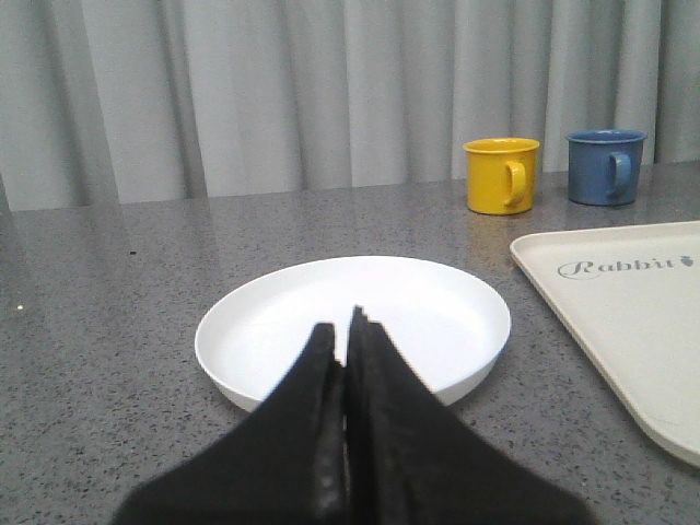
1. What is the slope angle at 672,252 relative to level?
approximately 1 degree
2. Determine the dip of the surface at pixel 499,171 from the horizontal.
approximately 84 degrees
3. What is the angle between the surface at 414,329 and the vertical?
approximately 89 degrees
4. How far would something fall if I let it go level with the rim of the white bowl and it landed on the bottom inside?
approximately 2.0 cm
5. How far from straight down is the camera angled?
approximately 69 degrees
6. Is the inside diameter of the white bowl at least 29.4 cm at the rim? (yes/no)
no
